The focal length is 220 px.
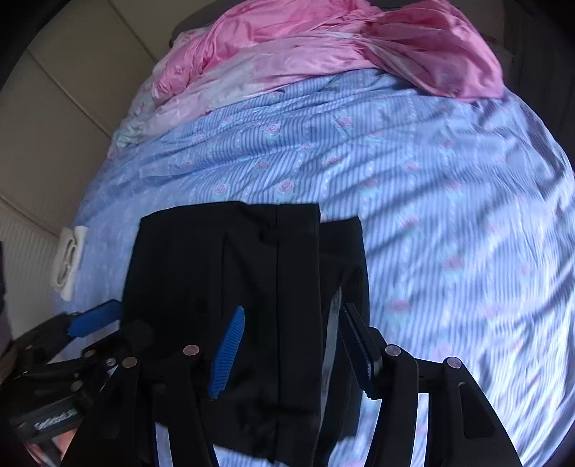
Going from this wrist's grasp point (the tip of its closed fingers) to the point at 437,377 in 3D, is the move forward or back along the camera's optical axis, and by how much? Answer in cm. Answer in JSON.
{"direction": "back", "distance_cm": 7.1}

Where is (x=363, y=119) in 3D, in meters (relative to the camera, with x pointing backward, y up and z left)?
(-0.259, 0.178, -0.101)

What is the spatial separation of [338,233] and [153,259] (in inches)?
9.16

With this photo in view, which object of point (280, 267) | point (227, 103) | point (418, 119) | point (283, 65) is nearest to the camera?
point (280, 267)

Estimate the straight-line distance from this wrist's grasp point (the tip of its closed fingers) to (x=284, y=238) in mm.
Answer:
86

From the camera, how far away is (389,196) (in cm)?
22.1

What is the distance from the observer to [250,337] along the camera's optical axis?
0.606ft

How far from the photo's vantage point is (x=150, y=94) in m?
0.623

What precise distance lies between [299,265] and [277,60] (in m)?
0.398

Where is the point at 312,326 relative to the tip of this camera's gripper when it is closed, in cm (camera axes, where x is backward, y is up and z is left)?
(-4.2, -2.8, -1.6)

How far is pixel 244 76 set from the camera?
13.51 inches

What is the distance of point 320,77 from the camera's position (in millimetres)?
326

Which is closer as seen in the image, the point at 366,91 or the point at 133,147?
the point at 366,91

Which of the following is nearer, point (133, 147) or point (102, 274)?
point (102, 274)

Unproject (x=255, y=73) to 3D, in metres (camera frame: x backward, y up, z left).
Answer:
(-0.333, 0.342, 0.071)

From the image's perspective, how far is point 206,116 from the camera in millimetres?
381

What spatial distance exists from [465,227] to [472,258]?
0.034 metres

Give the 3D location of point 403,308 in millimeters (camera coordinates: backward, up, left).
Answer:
(-181, -57, -105)

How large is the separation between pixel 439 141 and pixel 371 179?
0.397ft

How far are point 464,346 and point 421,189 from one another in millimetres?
173

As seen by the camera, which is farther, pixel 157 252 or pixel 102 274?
pixel 102 274

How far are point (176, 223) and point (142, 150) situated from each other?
0.394m

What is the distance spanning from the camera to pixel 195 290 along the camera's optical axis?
21.4cm

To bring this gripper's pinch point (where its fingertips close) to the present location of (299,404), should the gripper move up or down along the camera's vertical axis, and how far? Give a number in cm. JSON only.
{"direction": "down", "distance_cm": 9.2}

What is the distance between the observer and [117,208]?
0.433 meters

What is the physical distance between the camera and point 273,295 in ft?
0.616

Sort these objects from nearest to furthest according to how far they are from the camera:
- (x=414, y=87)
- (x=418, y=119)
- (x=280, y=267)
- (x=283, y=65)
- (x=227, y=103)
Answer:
1. (x=280, y=267)
2. (x=418, y=119)
3. (x=414, y=87)
4. (x=283, y=65)
5. (x=227, y=103)
